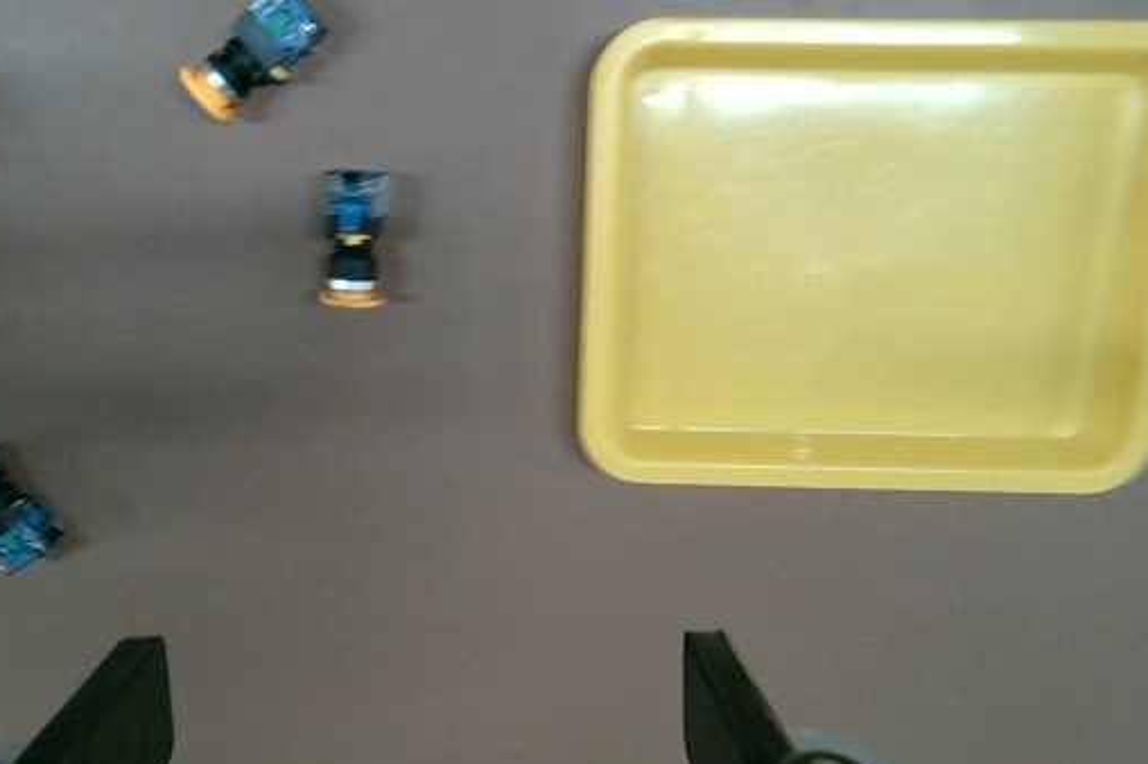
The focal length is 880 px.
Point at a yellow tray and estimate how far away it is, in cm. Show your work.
Location: (893, 252)
Edge pixels: (886, 486), (896, 22)
Apparent span = √((896 − 886)² + (486 − 22)²) = 464 px
Real span ≈ 26.2 cm
Distance = focal length × real span ÷ apparent span = 880 × 26.2 ÷ 464 = 49.7 cm
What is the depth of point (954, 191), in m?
0.50
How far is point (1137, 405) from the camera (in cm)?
49.7
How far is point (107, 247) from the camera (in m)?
0.54
